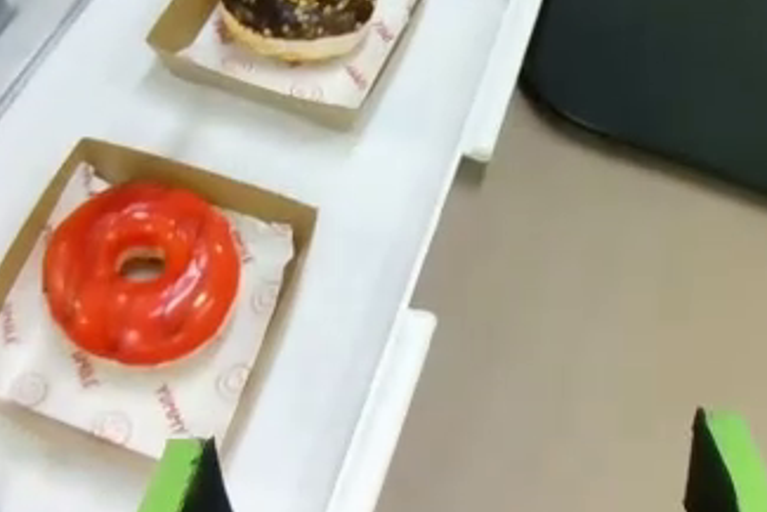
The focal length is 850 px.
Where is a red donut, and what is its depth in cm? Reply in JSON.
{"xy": [116, 317], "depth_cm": 35.6}
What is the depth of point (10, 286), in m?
0.380
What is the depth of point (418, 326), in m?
0.394
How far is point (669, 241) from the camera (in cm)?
46.2
